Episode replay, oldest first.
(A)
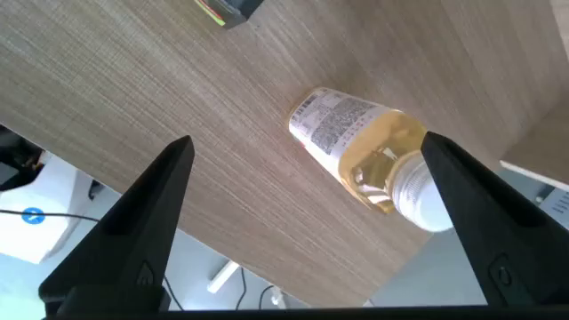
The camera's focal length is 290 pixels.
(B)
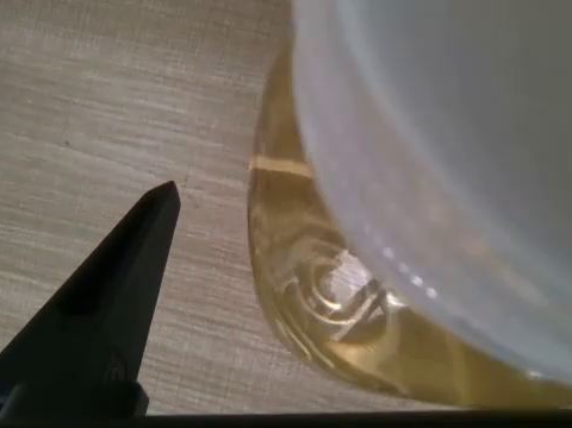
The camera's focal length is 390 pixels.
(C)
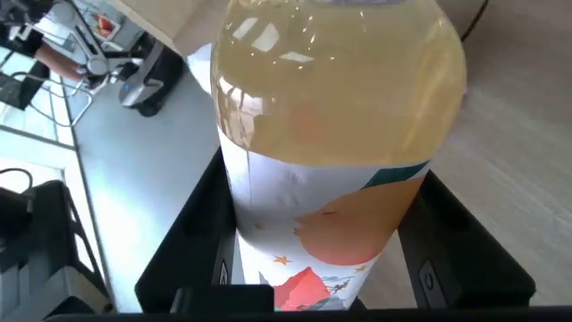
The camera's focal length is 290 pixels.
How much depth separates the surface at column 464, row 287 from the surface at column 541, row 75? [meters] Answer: 0.238
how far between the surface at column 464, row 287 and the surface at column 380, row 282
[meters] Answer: 0.278
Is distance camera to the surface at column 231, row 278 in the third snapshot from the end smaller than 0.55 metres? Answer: no
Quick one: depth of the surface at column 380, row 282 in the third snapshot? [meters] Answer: 0.317
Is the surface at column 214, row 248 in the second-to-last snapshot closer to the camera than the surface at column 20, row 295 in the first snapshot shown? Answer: yes
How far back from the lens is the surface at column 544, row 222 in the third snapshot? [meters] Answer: 0.262
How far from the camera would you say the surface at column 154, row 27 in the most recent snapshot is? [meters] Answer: 0.700
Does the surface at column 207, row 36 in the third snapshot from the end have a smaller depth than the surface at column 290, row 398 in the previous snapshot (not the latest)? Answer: no
